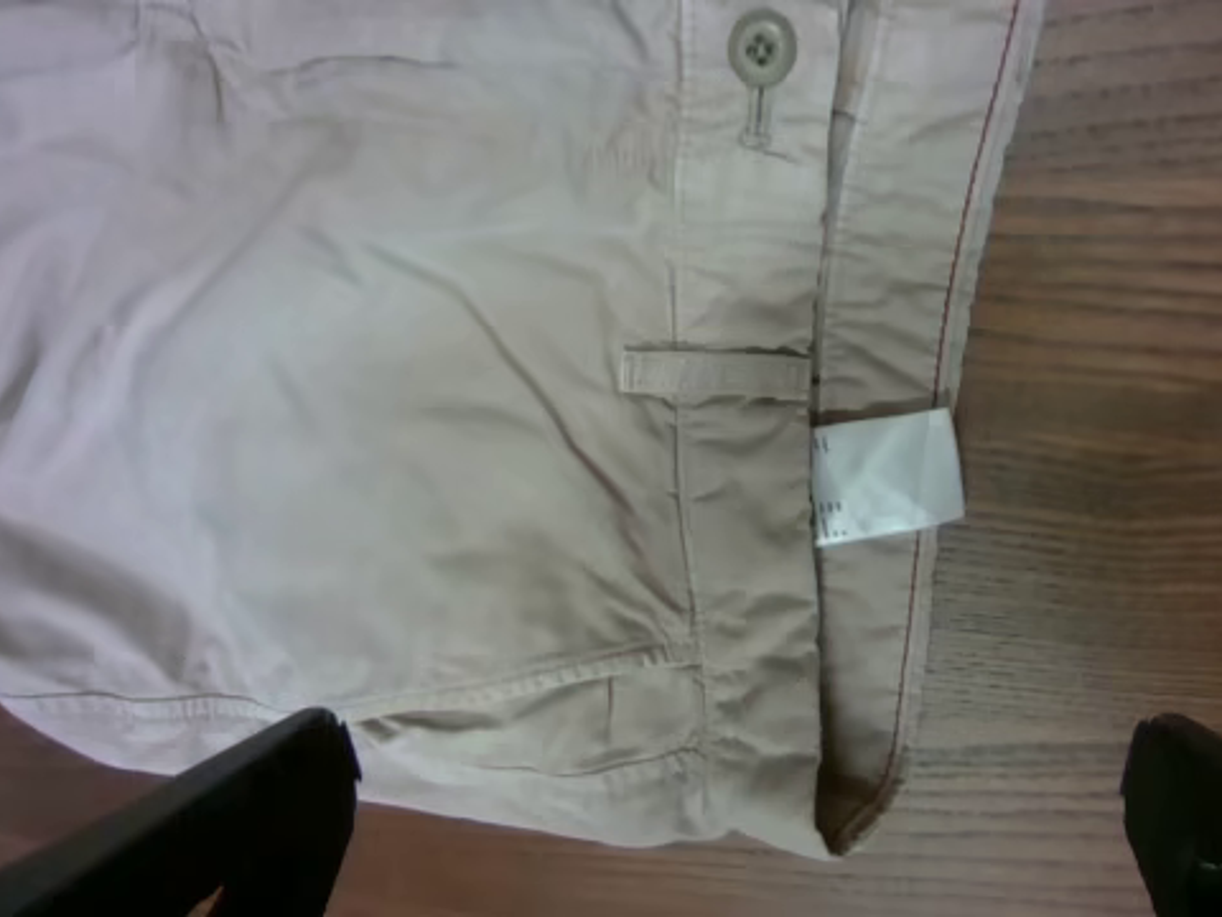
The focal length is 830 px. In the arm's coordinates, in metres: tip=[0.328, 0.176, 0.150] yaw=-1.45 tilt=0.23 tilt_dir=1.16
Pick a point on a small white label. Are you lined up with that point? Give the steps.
Small white label: at (884, 459)
Where the gripper would land: (847, 410)
Offset right in the image ≈ 0.011 m
Offset up in the image ≈ -0.013 m
Image right, in the arm's axes = (cos(yaw), sin(yaw)) = (cos(-1.45), sin(-1.45)) = (0.121, -0.993)
Image up, in the arm's axes = (-sin(yaw), cos(yaw)) = (0.993, 0.121)
Move = offset right × image right + offset up × image up = 0.011 × (0.121, -0.993) + (-0.013) × (0.993, 0.121) = (-0.012, -0.012) m
New position = tip + move = (0.328, 0.176) + (-0.012, -0.012) = (0.316, 0.164) m
Distance to move = √((-0.012)² + (-0.012)²) = 0.017 m
Lined up (within 0.02 m)? 0.017 < 0.02, so yes
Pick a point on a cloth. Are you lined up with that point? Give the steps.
Cloth: at (408, 319)
Where the gripper would land: (847, 410)
Offset right in the image ≈ -0.142 m
Offset up in the image ≈ 0.021 m
Image right, in the arm's axes = (cos(yaw), sin(yaw)) = (cos(-1.45), sin(-1.45)) = (0.121, -0.993)
Image up, in the arm's axes = (-sin(yaw), cos(yaw)) = (0.993, 0.121)
Move = offset right × image right + offset up × image up = -0.142 × (0.121, -0.993) + 0.021 × (0.993, 0.121) = (0.004, 0.144) m
New position = tip + move = (0.328, 0.176) + (0.004, 0.144) = (0.332, 0.320) m
Distance to move = √(0.004² + 0.144²) = 0.144 m
Lined up (within 0.02 m)? 0.144 ≥ 0.02, so no
